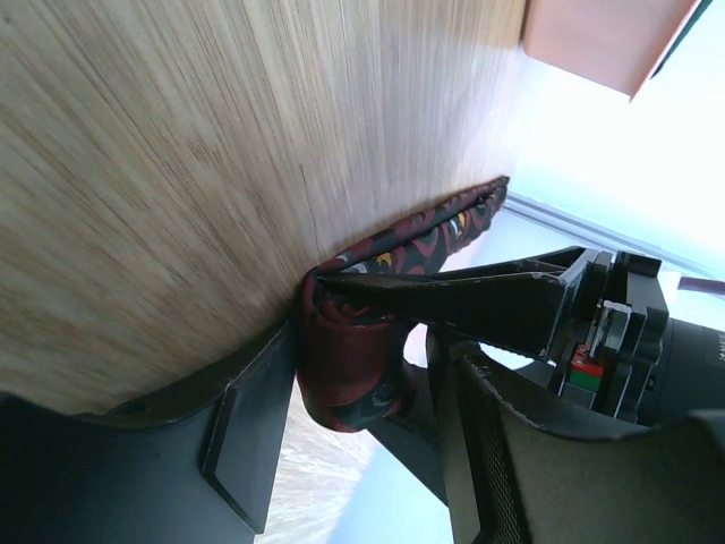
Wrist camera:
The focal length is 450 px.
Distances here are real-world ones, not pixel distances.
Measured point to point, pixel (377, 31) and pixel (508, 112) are 322 millimeters apart.
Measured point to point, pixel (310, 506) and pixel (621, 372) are 315 millimeters apart.
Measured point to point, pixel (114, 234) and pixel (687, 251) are 875 millimeters apart.
